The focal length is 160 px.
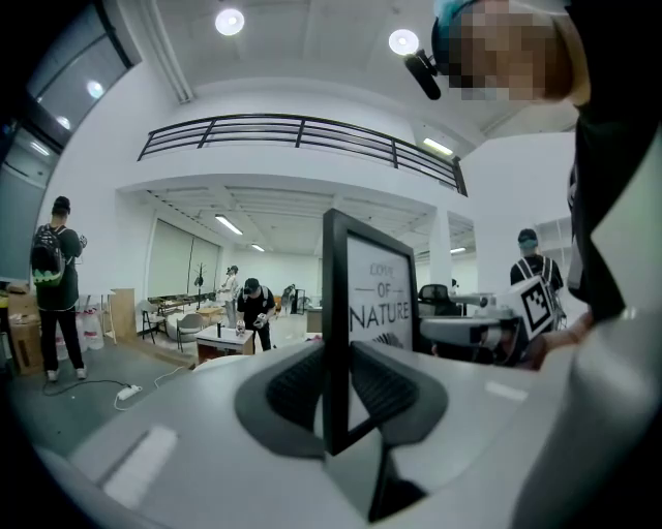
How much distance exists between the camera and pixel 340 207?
2.897 m

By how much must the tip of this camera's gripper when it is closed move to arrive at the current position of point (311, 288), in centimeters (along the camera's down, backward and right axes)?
(89.2, -610.9, -90.0)

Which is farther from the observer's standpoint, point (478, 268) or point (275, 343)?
point (275, 343)

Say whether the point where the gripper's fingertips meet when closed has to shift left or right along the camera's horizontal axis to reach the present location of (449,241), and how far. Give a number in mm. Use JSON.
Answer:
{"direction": "right", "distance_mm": 1736}

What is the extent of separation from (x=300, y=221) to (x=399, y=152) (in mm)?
2608

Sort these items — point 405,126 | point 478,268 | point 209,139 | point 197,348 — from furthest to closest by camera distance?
point 405,126
point 478,268
point 209,139
point 197,348

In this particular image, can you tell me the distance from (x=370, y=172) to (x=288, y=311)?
18.154 ft

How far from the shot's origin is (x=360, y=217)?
10.996 ft

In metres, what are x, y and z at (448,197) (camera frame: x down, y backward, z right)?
(-1.124, -2.135, 1.893)

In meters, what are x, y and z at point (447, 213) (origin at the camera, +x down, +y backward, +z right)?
(-0.847, -2.142, 1.834)

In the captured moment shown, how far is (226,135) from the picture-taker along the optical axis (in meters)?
1.703

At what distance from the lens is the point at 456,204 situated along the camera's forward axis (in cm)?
216.7

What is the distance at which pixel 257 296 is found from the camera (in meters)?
1.863

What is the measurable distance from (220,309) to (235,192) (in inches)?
144.73

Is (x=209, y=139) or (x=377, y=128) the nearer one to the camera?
(x=209, y=139)

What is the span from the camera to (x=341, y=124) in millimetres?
2029

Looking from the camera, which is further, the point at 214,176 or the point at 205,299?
the point at 205,299

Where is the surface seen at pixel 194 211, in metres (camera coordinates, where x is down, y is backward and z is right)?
(-1.339, -2.988, -3.422)

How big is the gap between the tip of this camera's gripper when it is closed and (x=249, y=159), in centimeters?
225.8

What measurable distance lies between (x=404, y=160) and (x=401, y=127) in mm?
1178

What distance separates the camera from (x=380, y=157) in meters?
2.135

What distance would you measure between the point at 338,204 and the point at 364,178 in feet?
2.369

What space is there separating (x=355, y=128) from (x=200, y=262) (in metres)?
5.944

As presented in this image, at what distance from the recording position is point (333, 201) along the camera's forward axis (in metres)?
2.538

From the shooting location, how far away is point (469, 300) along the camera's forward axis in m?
1.188

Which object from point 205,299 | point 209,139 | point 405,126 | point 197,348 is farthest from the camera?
point 205,299

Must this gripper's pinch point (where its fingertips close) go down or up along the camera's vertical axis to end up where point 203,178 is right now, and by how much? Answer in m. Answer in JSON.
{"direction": "up", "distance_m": 1.187}
